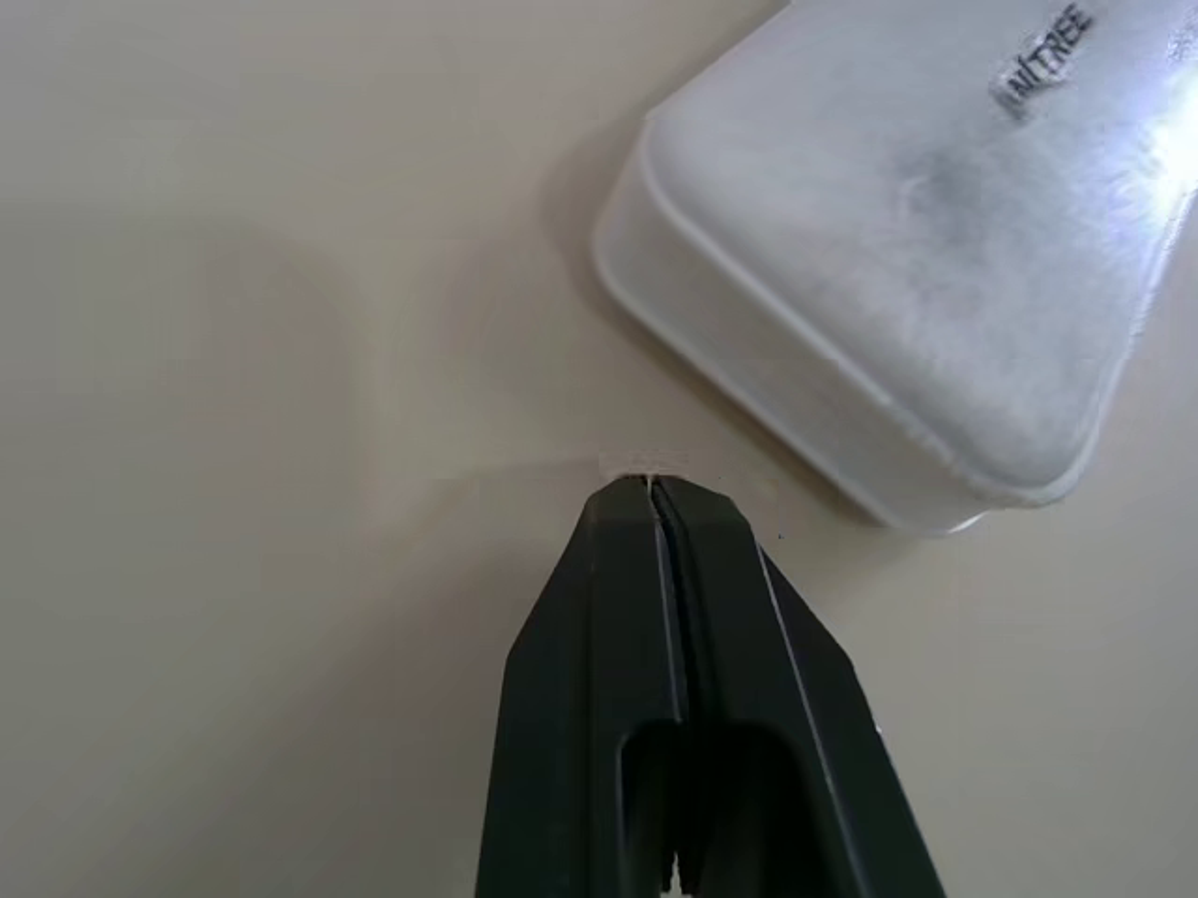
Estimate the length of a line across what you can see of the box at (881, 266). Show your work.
Actual span ≈ 8.8 cm
Edges: (596, 266), (1167, 266)
Span in the image = 1167 - 596 = 571 px
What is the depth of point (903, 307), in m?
0.094
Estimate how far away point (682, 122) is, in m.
0.095
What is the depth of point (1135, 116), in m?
0.120
